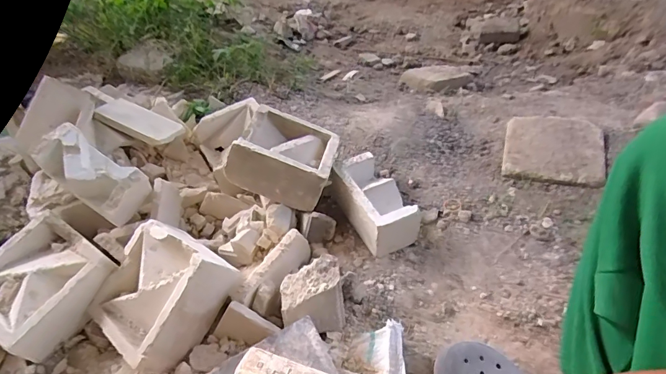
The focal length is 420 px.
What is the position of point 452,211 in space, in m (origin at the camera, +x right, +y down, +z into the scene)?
(0.253, 0.052, 0.881)

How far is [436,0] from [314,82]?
1.035 metres

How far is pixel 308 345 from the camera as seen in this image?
0.640 meters

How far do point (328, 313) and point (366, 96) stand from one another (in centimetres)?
92.7

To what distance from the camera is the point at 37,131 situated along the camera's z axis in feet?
3.090

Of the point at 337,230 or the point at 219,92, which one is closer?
the point at 337,230

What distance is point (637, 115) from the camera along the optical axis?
3.346ft

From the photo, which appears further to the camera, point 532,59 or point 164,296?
point 532,59

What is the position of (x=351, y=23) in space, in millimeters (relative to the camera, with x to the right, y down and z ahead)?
(93, -800, 2038)

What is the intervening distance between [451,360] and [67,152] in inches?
30.09

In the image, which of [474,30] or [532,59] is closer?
[532,59]

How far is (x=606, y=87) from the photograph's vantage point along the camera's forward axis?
1.211m

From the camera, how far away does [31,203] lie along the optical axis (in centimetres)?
85.9

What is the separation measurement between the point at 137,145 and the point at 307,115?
445mm

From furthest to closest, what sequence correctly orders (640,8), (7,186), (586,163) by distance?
(640,8)
(7,186)
(586,163)

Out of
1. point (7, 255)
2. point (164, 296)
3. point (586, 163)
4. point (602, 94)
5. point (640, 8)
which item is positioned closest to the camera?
point (164, 296)

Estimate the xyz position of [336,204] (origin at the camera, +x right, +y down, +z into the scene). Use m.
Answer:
(0.008, 0.038, 0.925)

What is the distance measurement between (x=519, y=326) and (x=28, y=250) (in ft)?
2.948

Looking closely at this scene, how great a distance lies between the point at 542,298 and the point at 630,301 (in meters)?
0.394

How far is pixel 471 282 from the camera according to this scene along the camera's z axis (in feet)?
2.545

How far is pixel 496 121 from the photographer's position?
1084mm

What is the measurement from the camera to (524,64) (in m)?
1.639

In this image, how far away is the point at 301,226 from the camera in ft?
2.832
